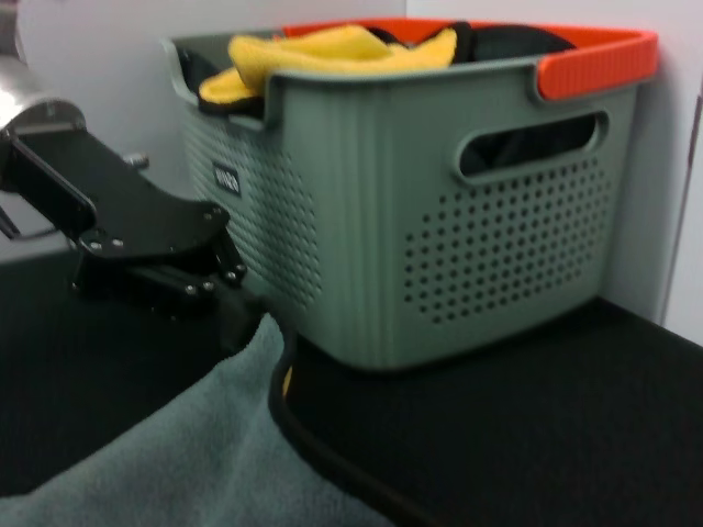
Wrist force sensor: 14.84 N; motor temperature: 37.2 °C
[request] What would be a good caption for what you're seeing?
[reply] Robot gripper holding a cloth by a basket
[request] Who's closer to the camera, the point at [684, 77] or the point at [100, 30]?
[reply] The point at [684, 77].
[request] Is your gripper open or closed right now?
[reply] Closed on the cloth
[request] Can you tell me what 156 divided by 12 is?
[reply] 156 divided by 12 is 13.
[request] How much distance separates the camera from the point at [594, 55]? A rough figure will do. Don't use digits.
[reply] Thirty-seven centimetres.
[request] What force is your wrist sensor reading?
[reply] My wrist force sensor reads 14.84 N.
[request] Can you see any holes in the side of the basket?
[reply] Yes, its sides have rows of small round holes.
